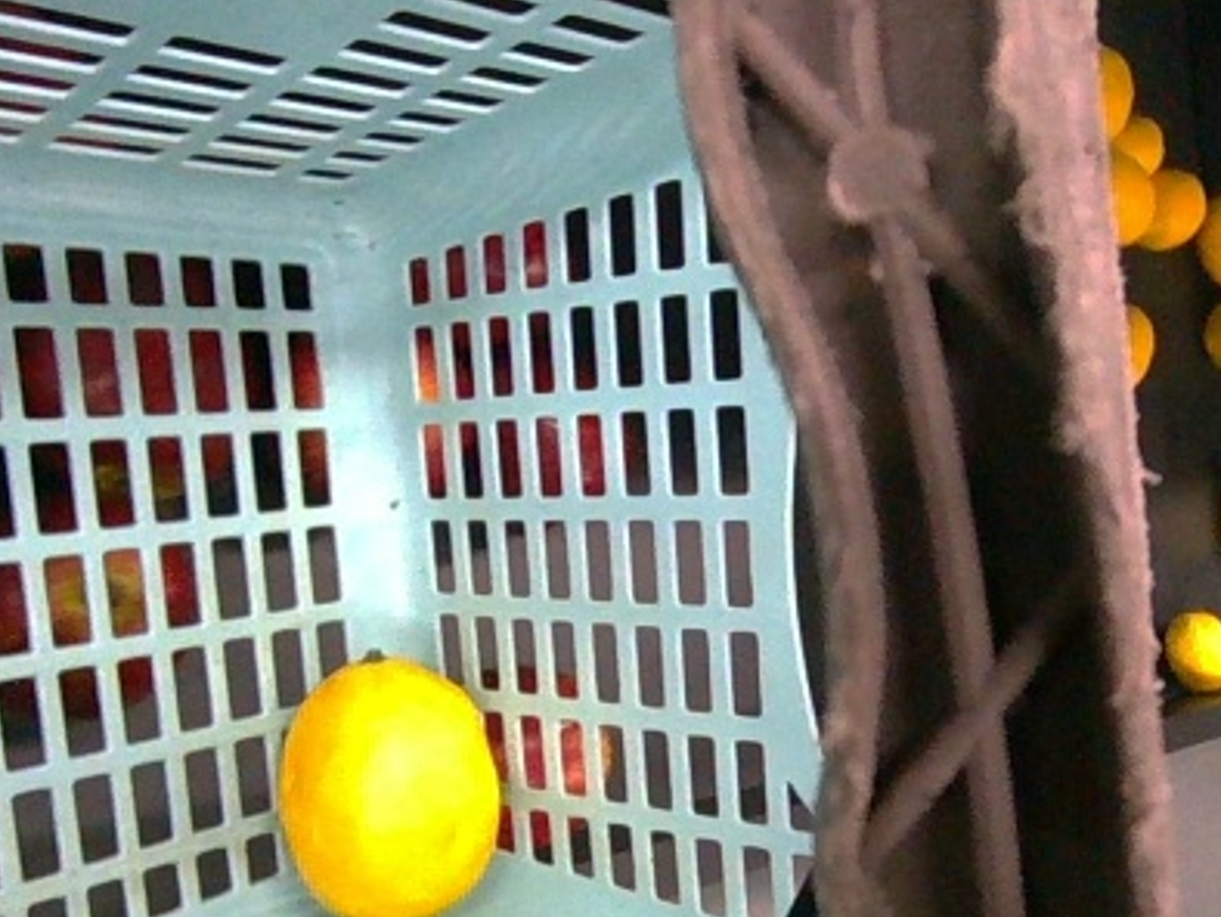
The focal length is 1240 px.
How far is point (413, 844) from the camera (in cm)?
27.3
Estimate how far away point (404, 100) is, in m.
0.254
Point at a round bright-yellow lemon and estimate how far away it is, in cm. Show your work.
Position in the image: (388, 791)
Edges: (302, 706), (479, 883)
Apparent size = √((479 − 302)² + (883 − 706)²) = 250 px
Real size ≈ 5.9 cm
Distance = focal length × real size ÷ apparent size = 1240 × 5.9 ÷ 250 = 29.3 cm
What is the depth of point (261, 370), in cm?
30.1
